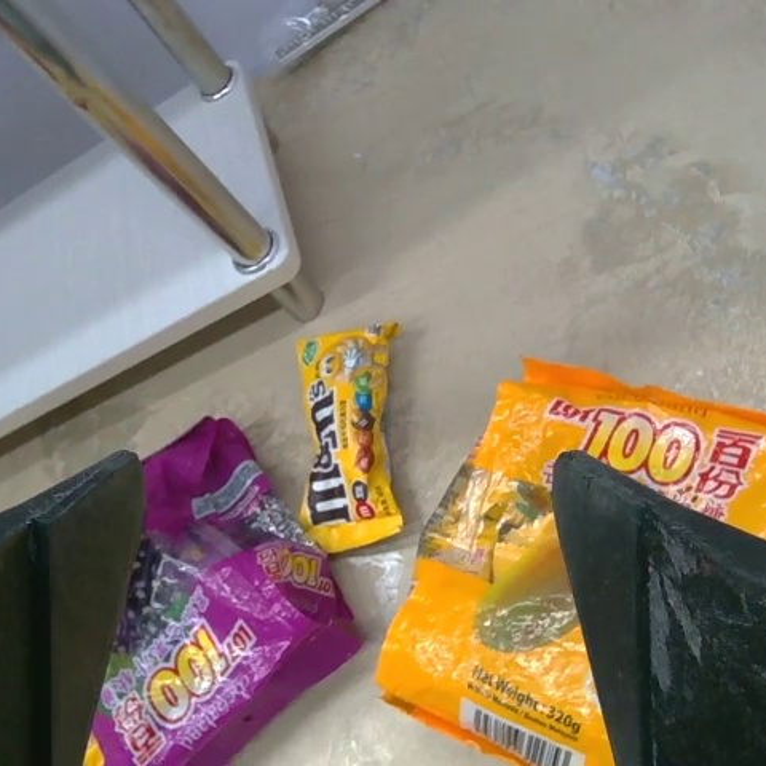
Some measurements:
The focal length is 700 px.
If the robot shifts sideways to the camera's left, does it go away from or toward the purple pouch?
toward
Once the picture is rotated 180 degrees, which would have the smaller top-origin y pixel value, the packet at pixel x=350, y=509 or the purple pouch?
the purple pouch
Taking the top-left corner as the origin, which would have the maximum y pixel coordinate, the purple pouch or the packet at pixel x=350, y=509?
the purple pouch
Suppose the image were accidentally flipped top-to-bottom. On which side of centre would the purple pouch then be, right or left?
left
